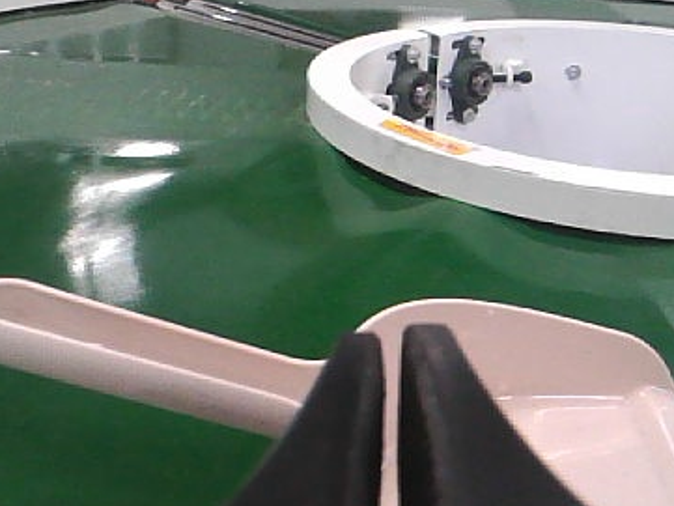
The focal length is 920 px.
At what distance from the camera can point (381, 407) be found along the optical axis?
9.5 cm

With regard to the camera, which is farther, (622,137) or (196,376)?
(622,137)

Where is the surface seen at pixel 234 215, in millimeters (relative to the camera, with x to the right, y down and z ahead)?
(-69, -25, 626)

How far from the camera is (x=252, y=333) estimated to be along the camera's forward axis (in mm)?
490

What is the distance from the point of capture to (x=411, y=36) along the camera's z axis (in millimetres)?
1006

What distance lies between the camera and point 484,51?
109.3 cm

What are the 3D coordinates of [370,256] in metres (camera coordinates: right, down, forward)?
(0.021, 0.002, 0.576)

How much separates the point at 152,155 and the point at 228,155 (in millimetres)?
58

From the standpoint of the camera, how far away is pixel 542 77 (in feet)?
3.702

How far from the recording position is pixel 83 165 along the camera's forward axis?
70.0 cm

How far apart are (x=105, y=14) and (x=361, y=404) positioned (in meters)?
1.227

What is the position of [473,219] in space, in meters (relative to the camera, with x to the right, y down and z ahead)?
(0.094, -0.023, 0.632)

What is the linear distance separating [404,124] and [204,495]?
15.29 inches

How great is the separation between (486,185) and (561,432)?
251 millimetres

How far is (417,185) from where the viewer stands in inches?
26.29

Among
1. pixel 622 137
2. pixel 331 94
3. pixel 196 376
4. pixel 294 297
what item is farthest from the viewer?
pixel 622 137

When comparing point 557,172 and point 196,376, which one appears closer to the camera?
point 196,376

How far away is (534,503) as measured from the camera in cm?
7.8

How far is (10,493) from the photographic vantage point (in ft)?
1.234

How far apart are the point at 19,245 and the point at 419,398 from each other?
1.698 feet

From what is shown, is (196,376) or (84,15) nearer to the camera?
(196,376)

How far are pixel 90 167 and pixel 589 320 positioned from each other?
38.5cm

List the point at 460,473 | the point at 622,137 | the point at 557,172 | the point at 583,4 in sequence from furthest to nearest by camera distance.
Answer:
the point at 583,4 → the point at 622,137 → the point at 557,172 → the point at 460,473
